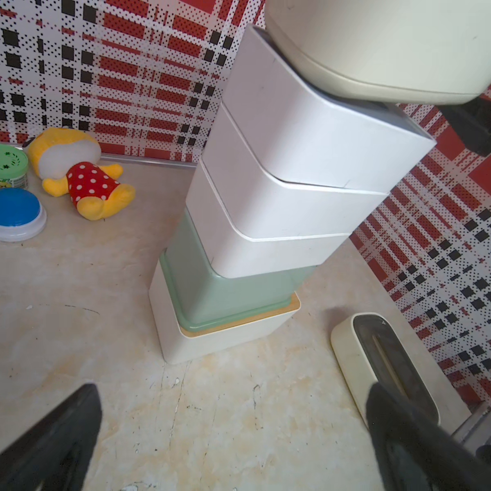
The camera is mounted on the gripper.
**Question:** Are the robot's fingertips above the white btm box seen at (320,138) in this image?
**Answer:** no

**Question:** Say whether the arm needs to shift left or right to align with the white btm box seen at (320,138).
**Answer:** right

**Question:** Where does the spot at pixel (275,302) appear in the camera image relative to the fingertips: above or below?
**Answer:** above

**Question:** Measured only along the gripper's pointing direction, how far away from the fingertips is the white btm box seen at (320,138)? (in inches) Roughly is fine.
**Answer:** 6

